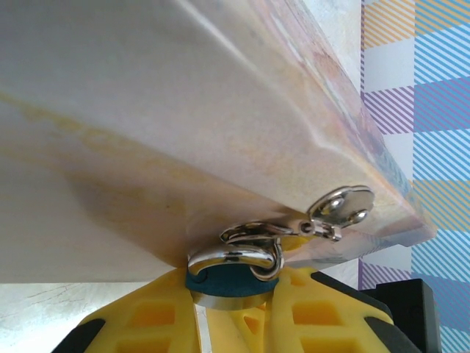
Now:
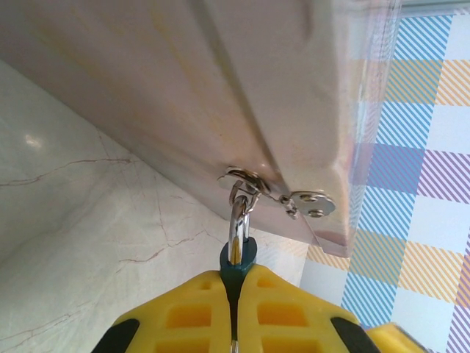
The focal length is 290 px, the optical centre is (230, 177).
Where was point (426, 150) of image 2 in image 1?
out of view
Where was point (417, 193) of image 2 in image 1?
out of view
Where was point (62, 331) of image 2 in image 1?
[87, 287]
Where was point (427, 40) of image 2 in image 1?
out of view
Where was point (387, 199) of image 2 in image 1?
[440, 142]
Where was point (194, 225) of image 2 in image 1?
hidden
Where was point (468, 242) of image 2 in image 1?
out of view
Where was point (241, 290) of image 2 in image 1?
on the gripper
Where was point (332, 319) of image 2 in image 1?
on the gripper
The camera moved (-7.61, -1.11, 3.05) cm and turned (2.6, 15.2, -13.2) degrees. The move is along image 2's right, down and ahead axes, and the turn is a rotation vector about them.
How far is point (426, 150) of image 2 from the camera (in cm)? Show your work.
Match in image 1: out of view, so can't triangulate
Depth ≈ 54.3 cm
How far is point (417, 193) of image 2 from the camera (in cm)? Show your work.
Match in image 1: out of view, so can't triangulate
Depth ≈ 54.0 cm
